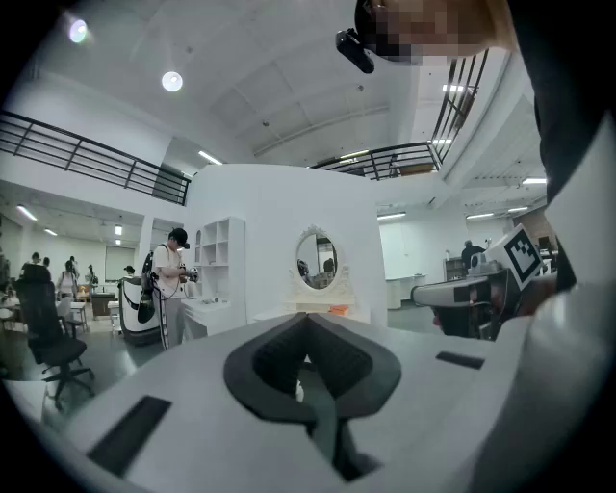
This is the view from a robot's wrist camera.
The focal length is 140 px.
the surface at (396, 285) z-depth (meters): 3.33
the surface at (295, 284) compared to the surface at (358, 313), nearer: surface at (358, 313)
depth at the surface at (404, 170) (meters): 2.90
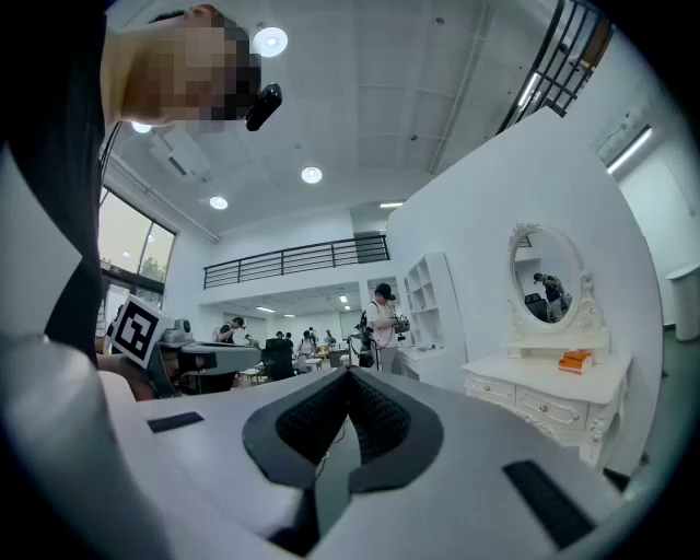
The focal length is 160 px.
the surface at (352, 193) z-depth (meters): 4.84
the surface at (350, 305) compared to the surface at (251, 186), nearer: surface at (251, 186)
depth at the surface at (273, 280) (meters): 4.36
